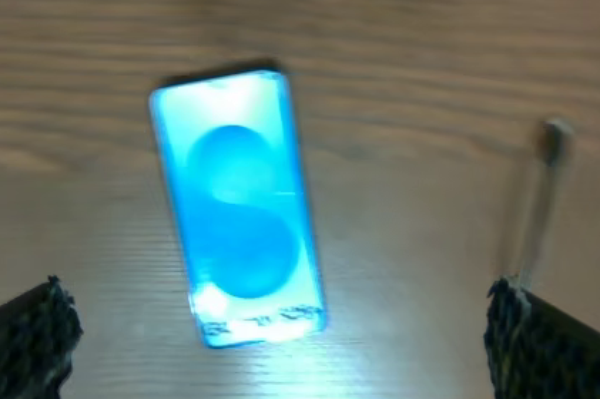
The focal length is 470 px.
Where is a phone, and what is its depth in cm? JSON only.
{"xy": [221, 113], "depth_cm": 25.8}
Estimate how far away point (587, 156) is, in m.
0.284
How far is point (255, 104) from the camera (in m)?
0.259
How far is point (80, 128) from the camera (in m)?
0.261
